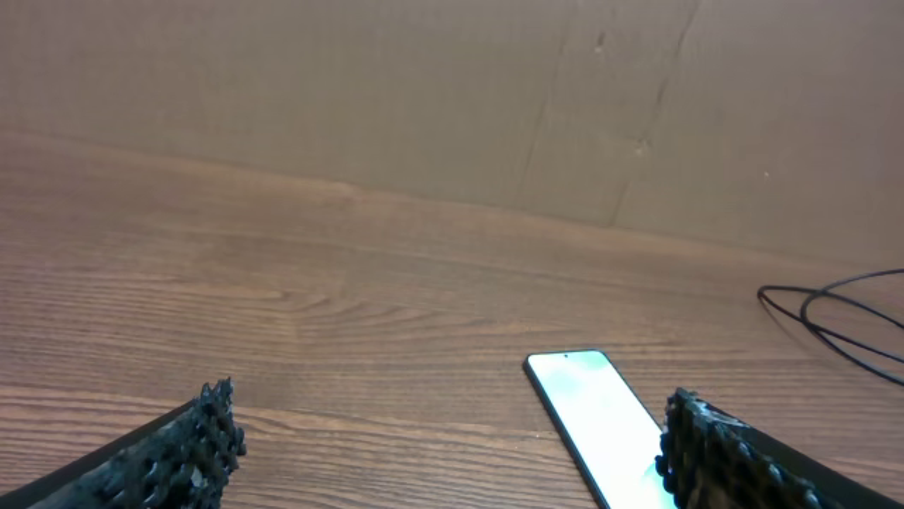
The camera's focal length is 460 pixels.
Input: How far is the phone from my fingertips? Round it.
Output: 0.26m.
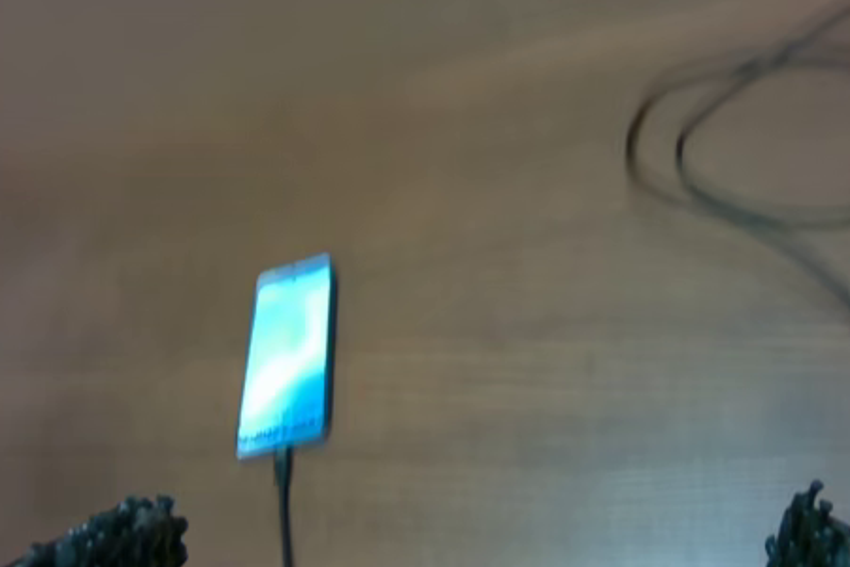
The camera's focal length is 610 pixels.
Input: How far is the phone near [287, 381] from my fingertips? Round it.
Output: 0.40m.
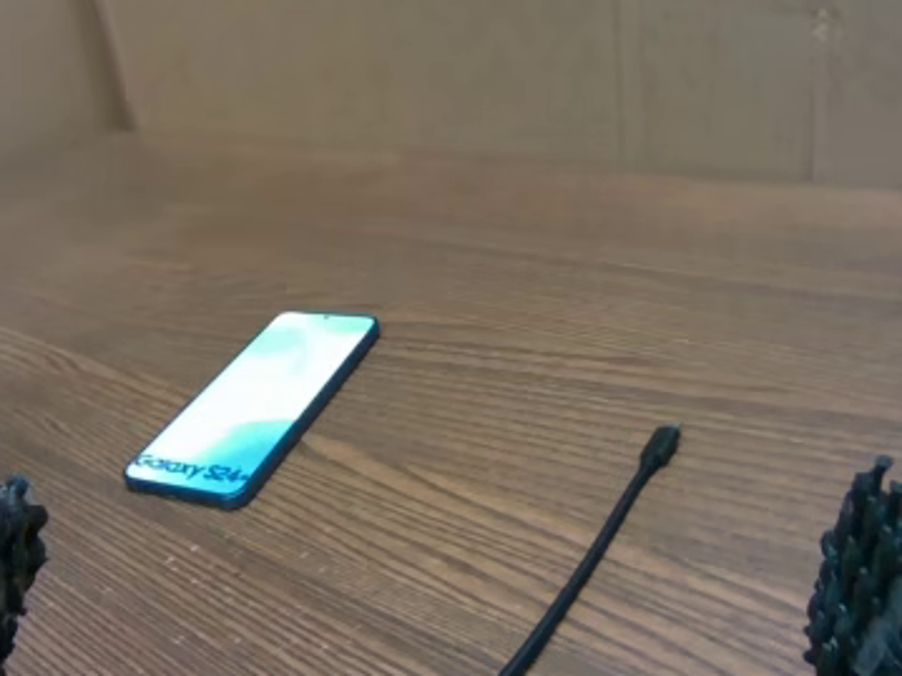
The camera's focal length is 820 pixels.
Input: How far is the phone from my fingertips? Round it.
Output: 0.34m.
